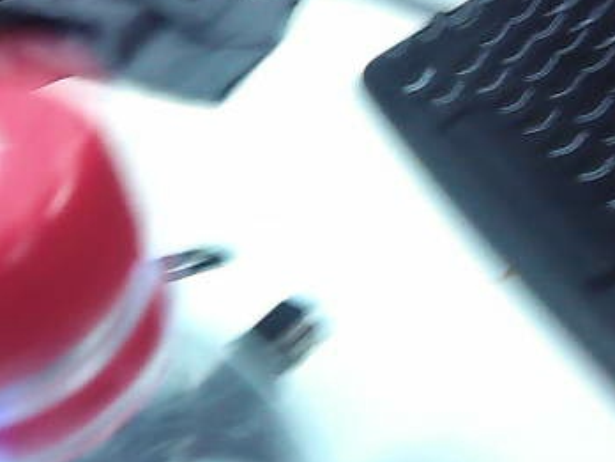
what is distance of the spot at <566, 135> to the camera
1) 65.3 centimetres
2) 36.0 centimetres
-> 2)
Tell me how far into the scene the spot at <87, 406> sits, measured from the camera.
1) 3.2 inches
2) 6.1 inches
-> 1)
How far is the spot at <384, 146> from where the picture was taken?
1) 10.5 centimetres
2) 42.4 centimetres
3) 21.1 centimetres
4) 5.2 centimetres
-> 2)
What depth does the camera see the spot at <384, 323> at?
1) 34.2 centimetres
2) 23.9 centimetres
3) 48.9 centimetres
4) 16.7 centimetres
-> 1)
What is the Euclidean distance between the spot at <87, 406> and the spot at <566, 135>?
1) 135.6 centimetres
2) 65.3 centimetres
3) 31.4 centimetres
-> 3)
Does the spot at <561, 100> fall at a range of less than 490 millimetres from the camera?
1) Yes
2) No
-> 1)
